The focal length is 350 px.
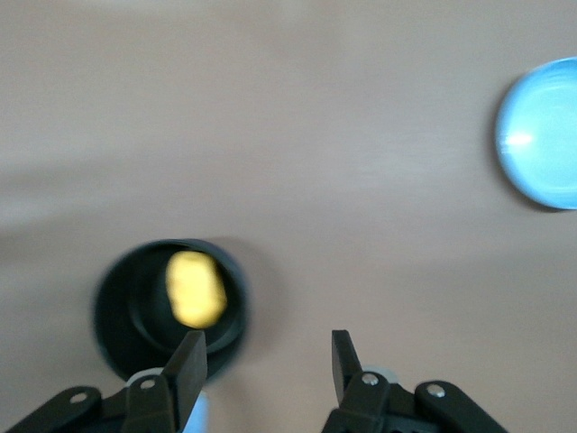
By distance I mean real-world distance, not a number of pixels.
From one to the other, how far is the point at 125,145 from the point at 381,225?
0.35 meters

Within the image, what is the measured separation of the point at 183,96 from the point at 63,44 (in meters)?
0.16

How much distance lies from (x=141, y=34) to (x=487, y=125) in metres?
0.47

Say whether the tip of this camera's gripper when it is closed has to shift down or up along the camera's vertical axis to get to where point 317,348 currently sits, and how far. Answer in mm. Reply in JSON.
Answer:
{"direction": "down", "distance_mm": 112}

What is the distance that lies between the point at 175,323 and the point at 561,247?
1.717 ft

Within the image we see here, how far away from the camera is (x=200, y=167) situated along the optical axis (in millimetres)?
450

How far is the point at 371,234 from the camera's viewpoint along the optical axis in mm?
462

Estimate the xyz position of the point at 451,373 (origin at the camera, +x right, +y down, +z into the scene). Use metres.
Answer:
(0.215, 0.208, 0.464)

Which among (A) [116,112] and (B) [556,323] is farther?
(B) [556,323]

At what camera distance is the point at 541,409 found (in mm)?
470

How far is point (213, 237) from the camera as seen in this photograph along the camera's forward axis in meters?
0.45

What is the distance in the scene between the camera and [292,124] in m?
0.46

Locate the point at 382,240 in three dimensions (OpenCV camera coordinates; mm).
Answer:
(122, 30, 462)

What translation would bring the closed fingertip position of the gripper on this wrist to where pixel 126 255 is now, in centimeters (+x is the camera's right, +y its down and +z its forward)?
(-17.4, -1.7, 22.8)

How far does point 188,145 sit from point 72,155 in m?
0.15

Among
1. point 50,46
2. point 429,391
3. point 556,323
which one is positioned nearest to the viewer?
point 429,391

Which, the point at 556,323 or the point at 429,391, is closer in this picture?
the point at 429,391

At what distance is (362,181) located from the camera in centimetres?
46.0

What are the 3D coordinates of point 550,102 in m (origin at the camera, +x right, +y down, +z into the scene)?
(0.351, -0.156, 0.467)

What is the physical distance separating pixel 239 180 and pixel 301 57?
0.18 meters

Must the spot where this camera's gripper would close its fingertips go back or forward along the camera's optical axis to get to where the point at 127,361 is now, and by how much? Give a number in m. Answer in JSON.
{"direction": "forward", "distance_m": 0.218}

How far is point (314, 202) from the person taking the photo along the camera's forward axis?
45.8cm

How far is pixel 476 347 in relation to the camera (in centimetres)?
46.7

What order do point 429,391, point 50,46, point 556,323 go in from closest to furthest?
point 429,391 → point 50,46 → point 556,323

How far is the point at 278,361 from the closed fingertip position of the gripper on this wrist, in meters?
0.32

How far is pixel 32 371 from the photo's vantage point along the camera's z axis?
17.27 inches

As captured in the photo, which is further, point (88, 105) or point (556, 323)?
point (556, 323)
